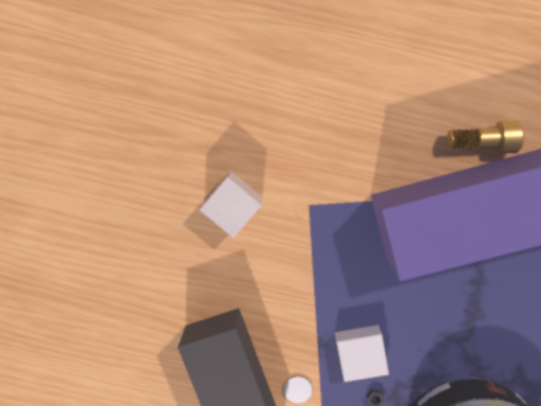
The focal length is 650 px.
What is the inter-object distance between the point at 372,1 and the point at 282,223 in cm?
13.9

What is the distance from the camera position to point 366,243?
39.8 cm

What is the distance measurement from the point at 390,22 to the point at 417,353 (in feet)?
0.667

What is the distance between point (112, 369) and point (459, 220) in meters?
0.236

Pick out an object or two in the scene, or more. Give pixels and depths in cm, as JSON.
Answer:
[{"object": "bolt", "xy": [488, 137], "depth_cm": 37.0}, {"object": "nut", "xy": [374, 394], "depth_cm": 41.2}, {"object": "block", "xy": [227, 371], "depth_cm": 37.9}, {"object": "coin", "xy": [297, 389], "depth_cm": 41.6}]

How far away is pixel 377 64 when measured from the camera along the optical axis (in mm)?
377

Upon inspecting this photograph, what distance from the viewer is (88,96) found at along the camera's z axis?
1.254ft

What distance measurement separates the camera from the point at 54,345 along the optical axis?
414mm

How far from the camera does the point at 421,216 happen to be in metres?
0.349

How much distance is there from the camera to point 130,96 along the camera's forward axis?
382 millimetres

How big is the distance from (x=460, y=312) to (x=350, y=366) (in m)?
0.077

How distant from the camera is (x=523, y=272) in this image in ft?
1.314

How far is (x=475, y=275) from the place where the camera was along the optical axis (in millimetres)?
401

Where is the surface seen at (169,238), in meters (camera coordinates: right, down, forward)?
(-0.062, 0.022, 0.399)

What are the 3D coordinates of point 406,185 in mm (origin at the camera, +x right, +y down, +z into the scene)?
(81, -10, 388)
